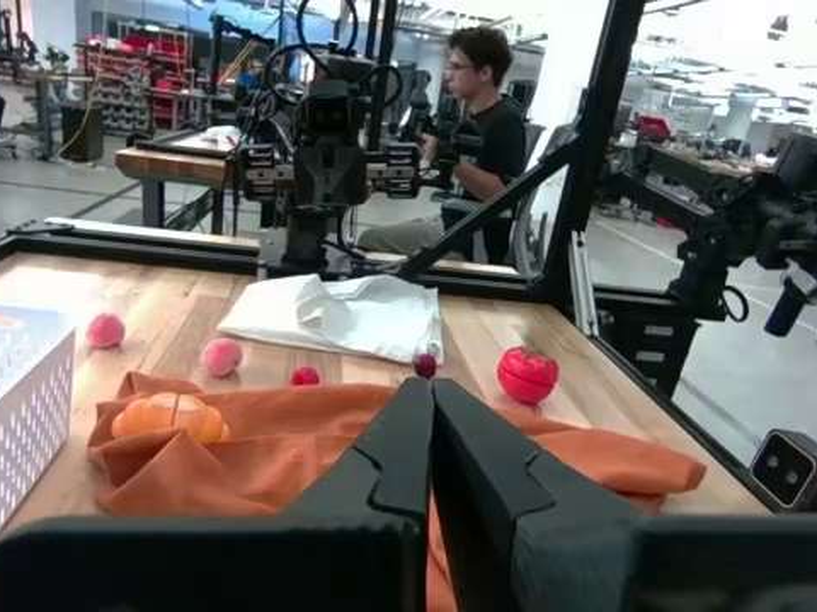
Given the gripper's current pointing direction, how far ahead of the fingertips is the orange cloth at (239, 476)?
19.8 cm
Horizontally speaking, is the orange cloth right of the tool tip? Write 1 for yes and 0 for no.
0
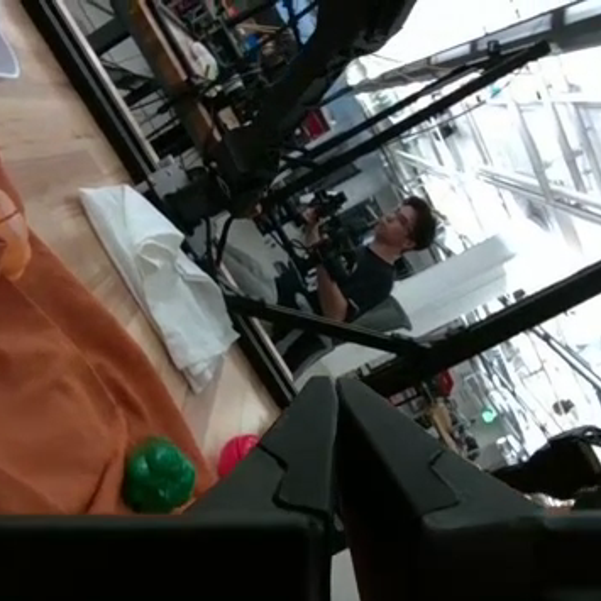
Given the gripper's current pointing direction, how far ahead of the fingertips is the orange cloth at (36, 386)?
19.4 cm
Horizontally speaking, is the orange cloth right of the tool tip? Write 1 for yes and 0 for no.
0
